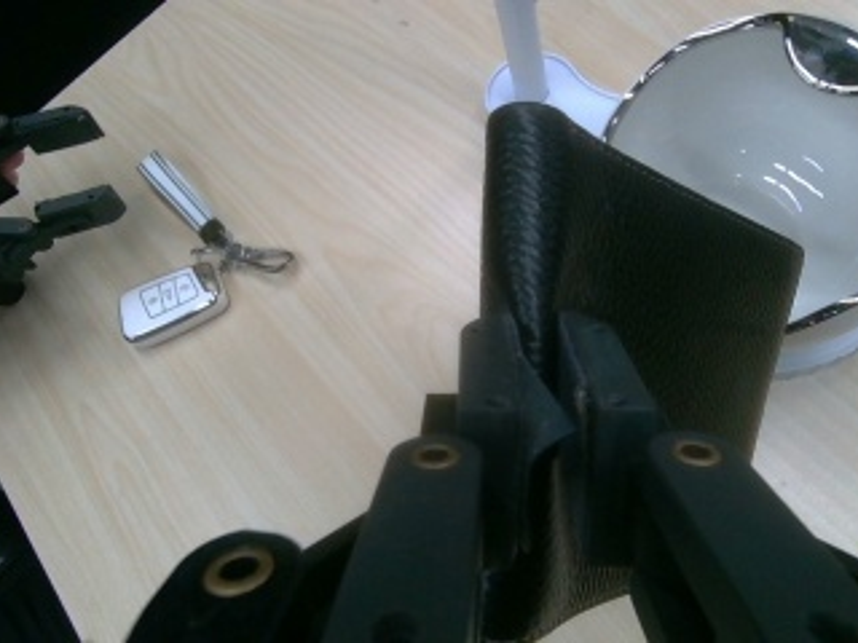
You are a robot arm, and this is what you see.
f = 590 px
> Which image half, right or left, should the arm drop a lid in so it shares a side with the fob?
Left.
> Would the bowl at (778, 113) mostly fit inside a crop of the image's left half?
No.
> Would turning the camera right swing it away from or toward the fob?
Away from.
